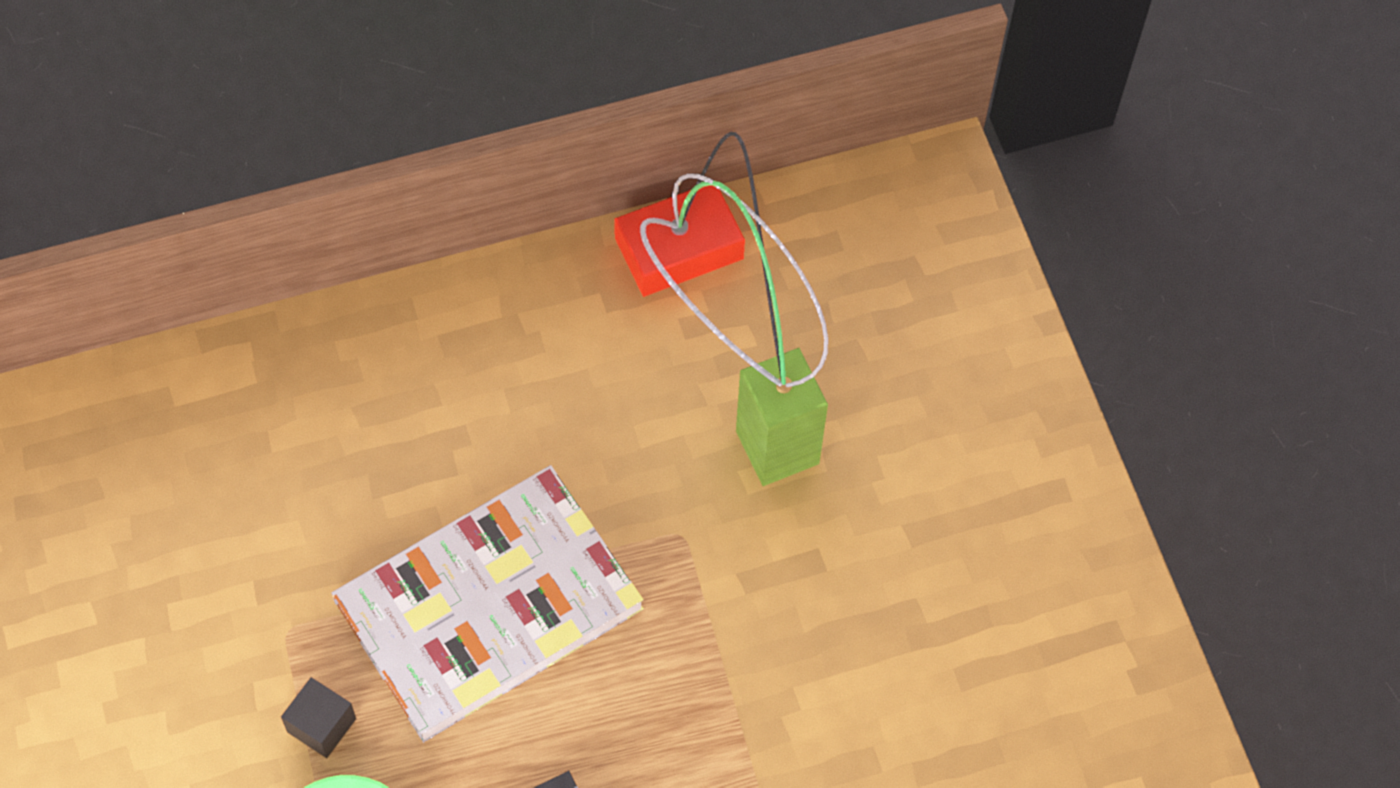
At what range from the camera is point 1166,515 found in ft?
11.26

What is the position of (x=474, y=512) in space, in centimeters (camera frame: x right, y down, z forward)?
(-21.5, 11.3, 241.6)

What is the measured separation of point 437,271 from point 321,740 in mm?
518

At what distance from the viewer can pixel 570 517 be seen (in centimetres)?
241.5

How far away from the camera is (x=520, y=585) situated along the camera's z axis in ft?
7.82

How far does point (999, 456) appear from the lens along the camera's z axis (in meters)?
2.48

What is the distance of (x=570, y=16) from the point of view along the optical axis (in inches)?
148.36

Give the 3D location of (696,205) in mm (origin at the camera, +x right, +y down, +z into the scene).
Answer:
(-4, -190, 2545)

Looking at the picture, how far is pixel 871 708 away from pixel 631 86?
1.57m

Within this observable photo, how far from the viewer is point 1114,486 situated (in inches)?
97.14

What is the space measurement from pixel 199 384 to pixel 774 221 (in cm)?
60.2

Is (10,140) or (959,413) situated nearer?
(959,413)

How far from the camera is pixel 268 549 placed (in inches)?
95.41

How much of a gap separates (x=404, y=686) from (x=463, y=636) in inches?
2.84

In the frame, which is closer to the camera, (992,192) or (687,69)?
(992,192)

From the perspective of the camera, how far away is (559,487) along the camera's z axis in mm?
2429

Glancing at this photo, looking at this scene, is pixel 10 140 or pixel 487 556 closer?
pixel 487 556
